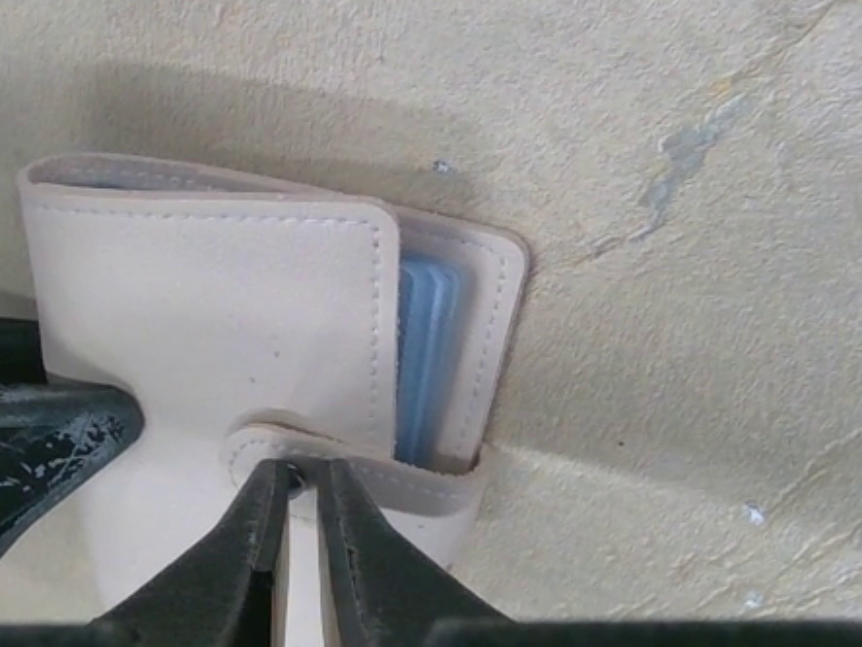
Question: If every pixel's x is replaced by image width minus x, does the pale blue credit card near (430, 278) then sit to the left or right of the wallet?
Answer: left

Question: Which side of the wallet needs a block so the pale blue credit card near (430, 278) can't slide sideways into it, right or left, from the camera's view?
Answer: right

